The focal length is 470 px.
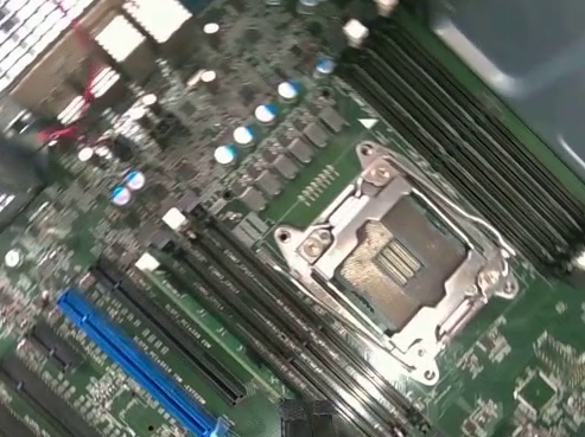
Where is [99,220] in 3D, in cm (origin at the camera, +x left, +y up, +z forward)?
(9.0, -0.1, 21.5)

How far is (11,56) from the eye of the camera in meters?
0.169

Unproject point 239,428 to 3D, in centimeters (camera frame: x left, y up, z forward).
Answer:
(2.5, -9.8, 21.2)

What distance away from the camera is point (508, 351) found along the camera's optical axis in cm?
22.1

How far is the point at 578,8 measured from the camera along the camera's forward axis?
0.168 m

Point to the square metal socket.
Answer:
(398, 263)

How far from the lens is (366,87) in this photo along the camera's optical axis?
0.222 metres

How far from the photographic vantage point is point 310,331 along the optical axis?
0.216 metres

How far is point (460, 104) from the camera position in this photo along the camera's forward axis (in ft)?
0.742

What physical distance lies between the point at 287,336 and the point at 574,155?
161 mm

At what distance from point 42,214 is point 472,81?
21.3cm

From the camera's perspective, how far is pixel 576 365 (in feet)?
0.732

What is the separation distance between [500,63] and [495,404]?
161 mm

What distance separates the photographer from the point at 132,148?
0.715 ft

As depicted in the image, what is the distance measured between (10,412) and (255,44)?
20.5 centimetres
